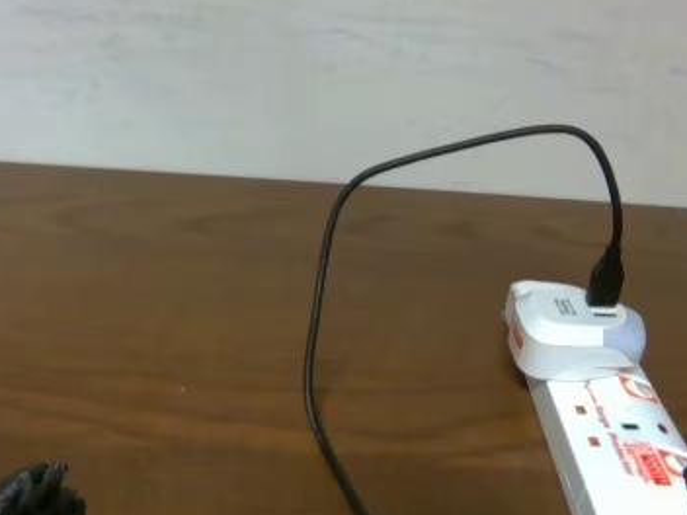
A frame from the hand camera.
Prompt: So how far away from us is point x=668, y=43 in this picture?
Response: 0.547 m.

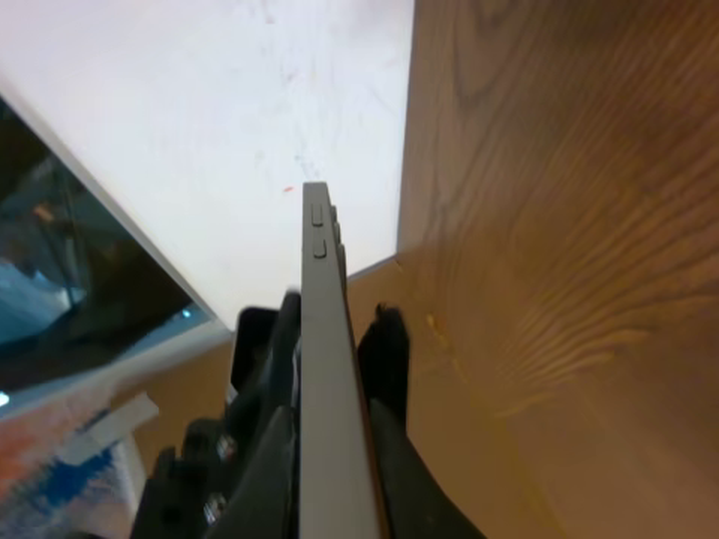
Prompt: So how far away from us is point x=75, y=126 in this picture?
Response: 0.417 m.

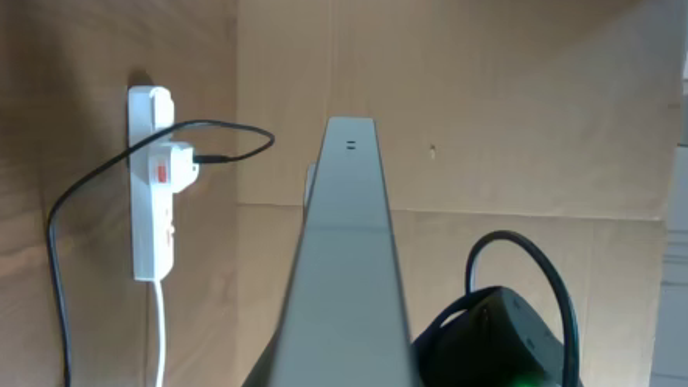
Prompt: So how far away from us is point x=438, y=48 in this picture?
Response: 0.890 m.

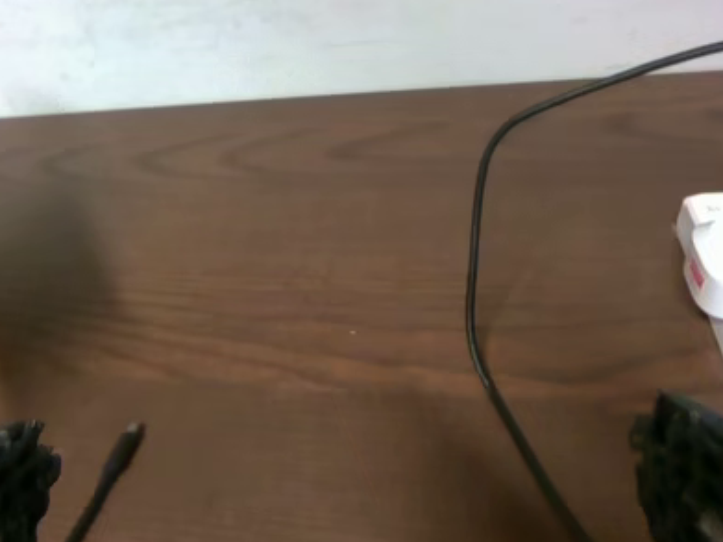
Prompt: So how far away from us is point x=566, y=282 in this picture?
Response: 0.373 m.

